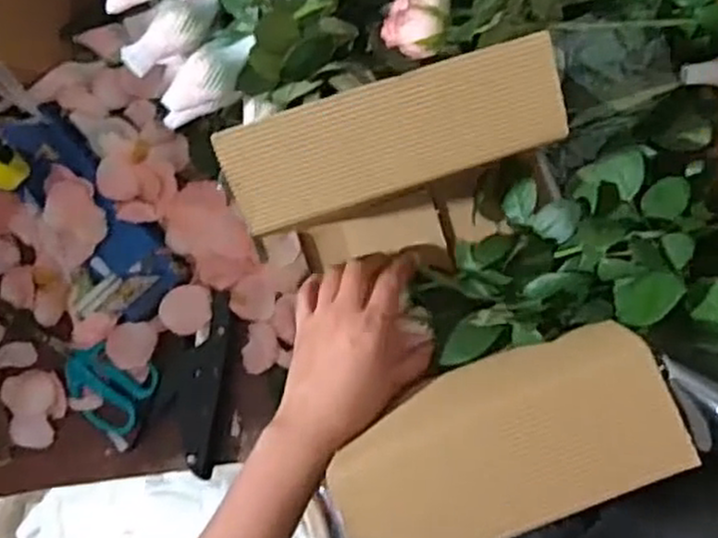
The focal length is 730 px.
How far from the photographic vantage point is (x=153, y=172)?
0.654 meters

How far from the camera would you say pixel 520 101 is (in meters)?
0.441

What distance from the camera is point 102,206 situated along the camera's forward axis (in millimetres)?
654

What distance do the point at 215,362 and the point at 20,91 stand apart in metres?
0.297

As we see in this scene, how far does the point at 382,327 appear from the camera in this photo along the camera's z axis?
1.791 ft

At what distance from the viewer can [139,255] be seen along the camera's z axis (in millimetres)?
660

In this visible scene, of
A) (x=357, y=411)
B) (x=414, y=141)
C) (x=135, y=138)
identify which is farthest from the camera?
(x=135, y=138)

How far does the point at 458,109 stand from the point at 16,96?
41.7cm

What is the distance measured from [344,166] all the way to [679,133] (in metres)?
0.322

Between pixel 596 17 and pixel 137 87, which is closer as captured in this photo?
pixel 596 17

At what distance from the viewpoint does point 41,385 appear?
0.698m

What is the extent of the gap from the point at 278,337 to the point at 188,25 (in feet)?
0.919

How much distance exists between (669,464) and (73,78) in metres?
0.581

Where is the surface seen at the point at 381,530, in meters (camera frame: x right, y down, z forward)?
(0.015, 0.160, 0.481)

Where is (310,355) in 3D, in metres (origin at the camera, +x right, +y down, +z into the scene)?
(-0.035, 0.061, 0.550)

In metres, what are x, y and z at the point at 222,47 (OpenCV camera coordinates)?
(-0.103, -0.168, 0.537)

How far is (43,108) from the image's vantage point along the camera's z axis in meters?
0.656

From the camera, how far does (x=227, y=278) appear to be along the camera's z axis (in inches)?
26.41

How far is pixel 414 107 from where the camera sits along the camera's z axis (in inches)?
17.77

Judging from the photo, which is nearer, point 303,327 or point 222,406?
point 303,327

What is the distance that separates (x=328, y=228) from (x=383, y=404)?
0.519 ft

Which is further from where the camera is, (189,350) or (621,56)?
(189,350)

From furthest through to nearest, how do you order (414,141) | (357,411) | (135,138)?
(135,138) → (357,411) → (414,141)
